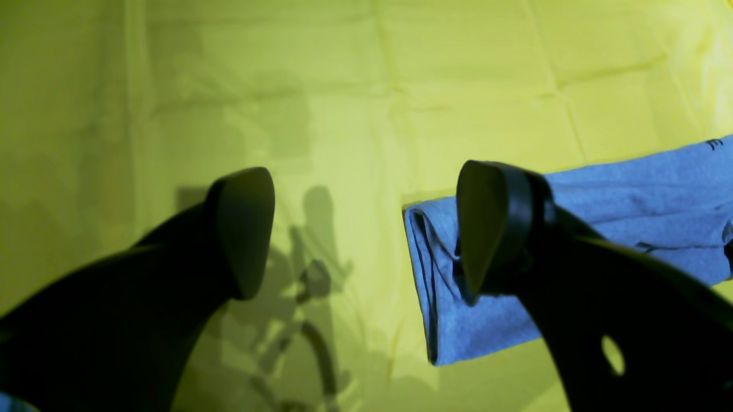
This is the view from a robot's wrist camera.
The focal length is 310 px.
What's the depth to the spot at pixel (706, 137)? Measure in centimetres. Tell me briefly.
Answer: The spot at pixel (706, 137) sits 42.9 centimetres from the camera.
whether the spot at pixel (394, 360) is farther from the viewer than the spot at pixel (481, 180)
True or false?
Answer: True
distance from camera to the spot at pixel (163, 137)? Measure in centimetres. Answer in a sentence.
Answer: Relative to the camera, the spot at pixel (163, 137) sits at a depth of 28.3 centimetres.
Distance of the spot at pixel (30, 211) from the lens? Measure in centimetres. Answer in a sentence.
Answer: The camera sees the spot at pixel (30, 211) at a depth of 25.2 centimetres.
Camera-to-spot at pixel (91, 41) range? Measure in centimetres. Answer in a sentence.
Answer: The camera's distance to the spot at pixel (91, 41) comes out to 28.4 centimetres.
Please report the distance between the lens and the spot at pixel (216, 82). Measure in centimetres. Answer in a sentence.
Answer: The spot at pixel (216, 82) appears at a camera distance of 30.2 centimetres.
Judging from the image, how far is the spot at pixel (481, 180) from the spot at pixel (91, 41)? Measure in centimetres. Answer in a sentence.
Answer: Taking depth into account, the spot at pixel (481, 180) and the spot at pixel (91, 41) are 38.2 centimetres apart.
